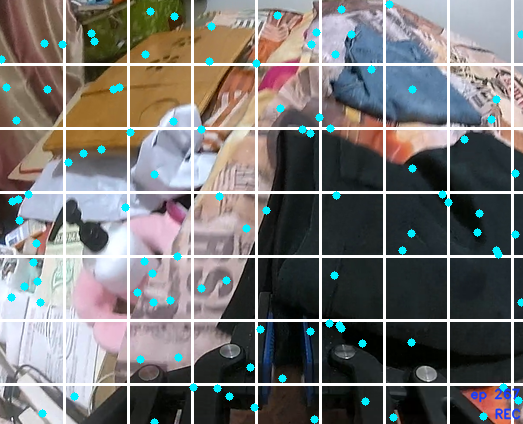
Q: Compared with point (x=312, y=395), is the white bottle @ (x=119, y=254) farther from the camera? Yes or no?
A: yes
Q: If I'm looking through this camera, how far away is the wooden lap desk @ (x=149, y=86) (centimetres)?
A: around 43.5 centimeters
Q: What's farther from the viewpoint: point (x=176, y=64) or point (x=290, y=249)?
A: point (x=176, y=64)
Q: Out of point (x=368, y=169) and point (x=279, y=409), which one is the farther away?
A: point (x=368, y=169)
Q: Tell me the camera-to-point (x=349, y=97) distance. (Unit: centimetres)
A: around 32.5 centimeters
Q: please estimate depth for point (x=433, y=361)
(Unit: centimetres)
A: around 10.3 centimeters
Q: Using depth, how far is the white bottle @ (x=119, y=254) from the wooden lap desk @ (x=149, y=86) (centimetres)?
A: around 35.5 centimeters
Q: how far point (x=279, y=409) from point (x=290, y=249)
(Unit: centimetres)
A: around 9.2 centimeters
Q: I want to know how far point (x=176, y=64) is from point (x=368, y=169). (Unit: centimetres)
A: around 47.8 centimeters
